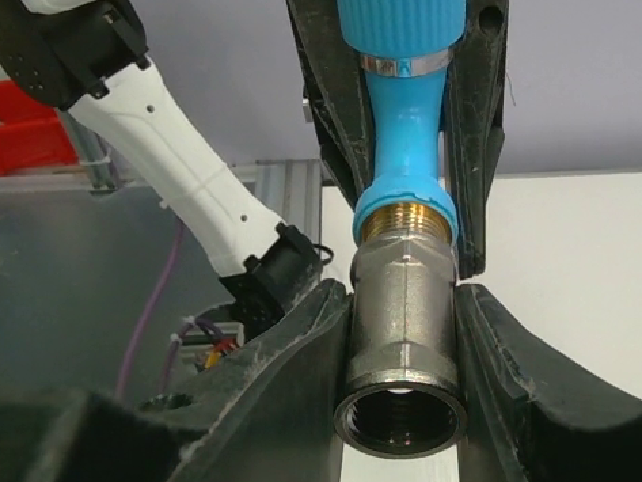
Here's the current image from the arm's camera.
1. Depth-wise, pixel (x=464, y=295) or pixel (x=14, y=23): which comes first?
Pixel (x=464, y=295)
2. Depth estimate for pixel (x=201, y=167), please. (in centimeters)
About 52 cm
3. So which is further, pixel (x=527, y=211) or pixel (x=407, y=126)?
Pixel (x=527, y=211)
